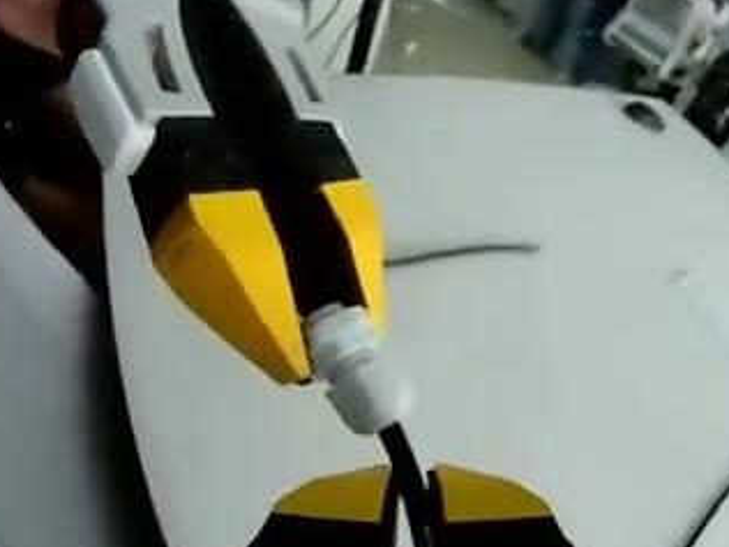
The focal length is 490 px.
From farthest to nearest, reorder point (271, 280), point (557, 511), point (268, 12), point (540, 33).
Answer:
point (540, 33)
point (557, 511)
point (268, 12)
point (271, 280)

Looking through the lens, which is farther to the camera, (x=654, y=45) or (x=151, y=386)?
(x=654, y=45)

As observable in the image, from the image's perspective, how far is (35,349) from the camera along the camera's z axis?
27.0 centimetres

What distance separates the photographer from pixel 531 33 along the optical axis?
10.578 ft

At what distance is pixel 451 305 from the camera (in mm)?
410

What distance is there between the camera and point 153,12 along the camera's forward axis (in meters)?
0.108

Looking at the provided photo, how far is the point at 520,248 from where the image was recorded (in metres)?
0.483

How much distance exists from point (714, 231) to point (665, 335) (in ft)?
1.064

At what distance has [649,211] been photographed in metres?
0.610

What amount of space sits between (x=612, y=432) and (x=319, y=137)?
1.159 feet

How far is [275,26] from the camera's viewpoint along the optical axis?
0.142 m

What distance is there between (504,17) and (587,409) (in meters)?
3.964

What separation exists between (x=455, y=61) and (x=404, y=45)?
1.079 ft

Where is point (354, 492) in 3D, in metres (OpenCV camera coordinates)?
(-0.003, 0.045, 0.092)

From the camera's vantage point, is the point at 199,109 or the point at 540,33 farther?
the point at 540,33

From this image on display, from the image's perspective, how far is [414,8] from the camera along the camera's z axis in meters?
3.191

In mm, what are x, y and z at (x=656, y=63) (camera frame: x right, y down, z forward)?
(1673, -1185, 2257)
